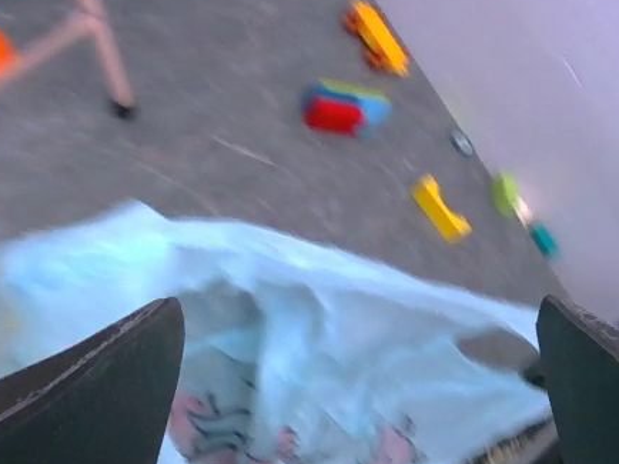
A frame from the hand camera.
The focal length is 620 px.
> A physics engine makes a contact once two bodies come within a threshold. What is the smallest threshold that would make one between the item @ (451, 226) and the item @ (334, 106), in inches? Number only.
3
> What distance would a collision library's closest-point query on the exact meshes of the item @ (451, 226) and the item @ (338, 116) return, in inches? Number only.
4
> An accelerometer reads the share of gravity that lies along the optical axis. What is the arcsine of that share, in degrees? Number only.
48
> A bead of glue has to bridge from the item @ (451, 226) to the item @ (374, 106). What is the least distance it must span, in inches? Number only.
3
